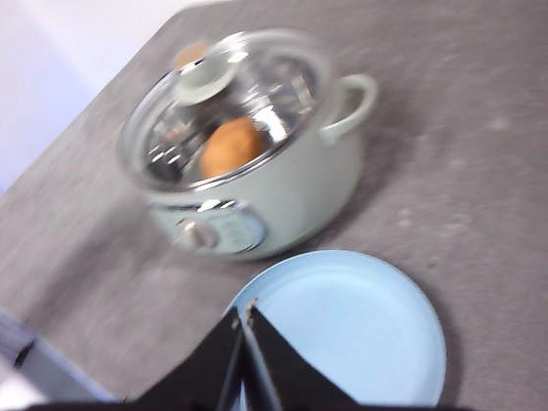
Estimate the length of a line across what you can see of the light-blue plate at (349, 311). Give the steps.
Actual size ≈ 17.9 cm
Edge pixels: (281, 262), (443, 384)
Size in the image = √((443 − 281)² + (384 − 262)²) = 203 px
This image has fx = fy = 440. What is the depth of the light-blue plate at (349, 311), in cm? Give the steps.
Depth = focal length × actual size ÷ size in the image = 440 × 17.9 ÷ 203 = 38.8 cm
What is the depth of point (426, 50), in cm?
57.7
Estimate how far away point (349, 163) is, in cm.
43.6
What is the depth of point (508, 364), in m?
0.329
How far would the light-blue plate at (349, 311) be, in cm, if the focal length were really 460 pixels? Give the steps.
Depth = focal length × actual size ÷ size in the image = 460 × 17.9 ÷ 203 = 40.6 cm
